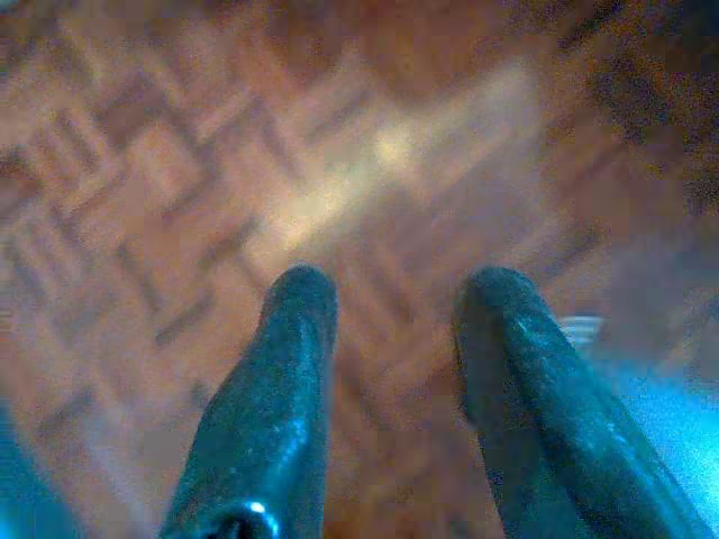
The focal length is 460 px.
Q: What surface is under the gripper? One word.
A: Floor
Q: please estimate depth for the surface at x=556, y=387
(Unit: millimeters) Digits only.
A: 61
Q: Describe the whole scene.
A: The view looks down past two dark, worn gripper fingers at a reddish-brown patterned floor. A bright patch of light reflects off the floor, and there is a bluish glow at the lower right. The image is blurry and grainy, and nothing is held between the fingers.
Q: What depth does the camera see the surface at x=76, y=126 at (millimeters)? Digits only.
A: 700
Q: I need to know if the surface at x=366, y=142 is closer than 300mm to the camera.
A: No.
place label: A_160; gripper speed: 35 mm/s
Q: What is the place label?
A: The place label is A_160.
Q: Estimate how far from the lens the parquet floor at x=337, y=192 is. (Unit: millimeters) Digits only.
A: 666
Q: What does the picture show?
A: Two dark gripper fingers are held above a blurry, reddish-brown floor with a woven wood-like pattern.
